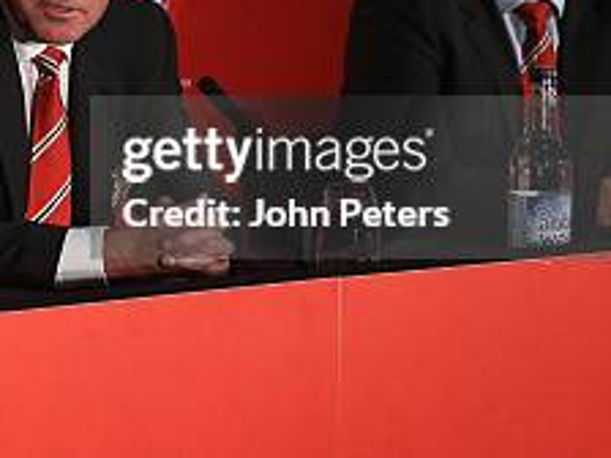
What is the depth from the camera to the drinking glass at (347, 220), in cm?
573.0
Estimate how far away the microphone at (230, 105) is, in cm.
597.7
